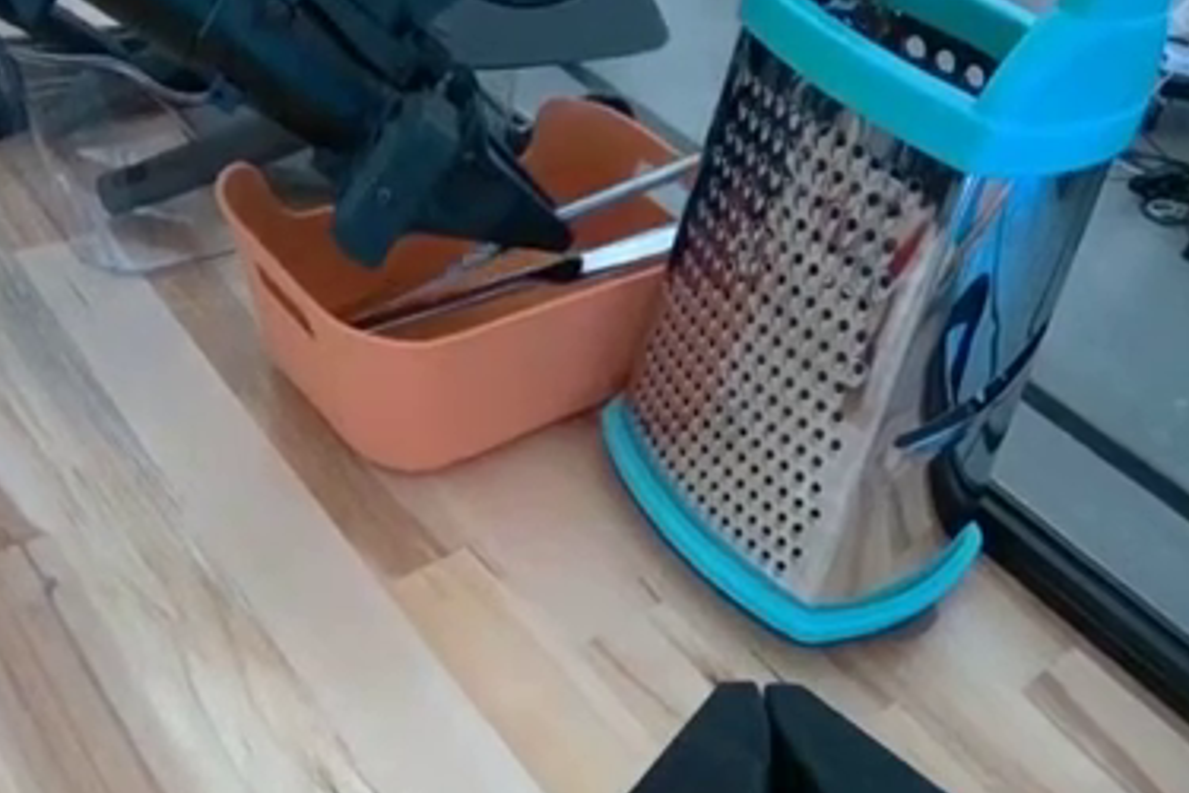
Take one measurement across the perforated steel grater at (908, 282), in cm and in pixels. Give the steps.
Real size ≈ 12.5 cm
Opposite edges: (688, 211), (1041, 326)
Apparent size = √((1041 - 688)² + (326 - 211)²) = 371 px
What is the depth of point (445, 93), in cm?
39.7
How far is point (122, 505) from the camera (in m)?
0.394
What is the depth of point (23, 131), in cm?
55.7
